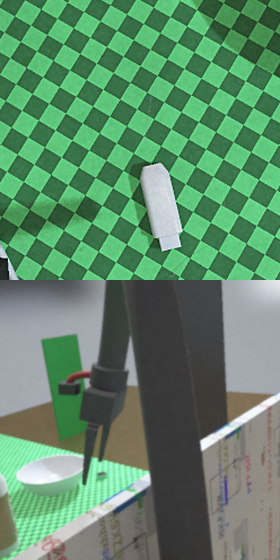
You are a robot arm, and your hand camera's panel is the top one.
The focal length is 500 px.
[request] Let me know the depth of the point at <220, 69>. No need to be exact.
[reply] roughly 11 inches
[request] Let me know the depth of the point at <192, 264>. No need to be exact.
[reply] roughly 11 inches
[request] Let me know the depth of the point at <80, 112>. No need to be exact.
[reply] roughly 11 inches
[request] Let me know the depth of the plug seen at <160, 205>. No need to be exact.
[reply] roughly 10 inches
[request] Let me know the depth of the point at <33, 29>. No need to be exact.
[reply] roughly 12 inches
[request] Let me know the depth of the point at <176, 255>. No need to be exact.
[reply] roughly 11 inches
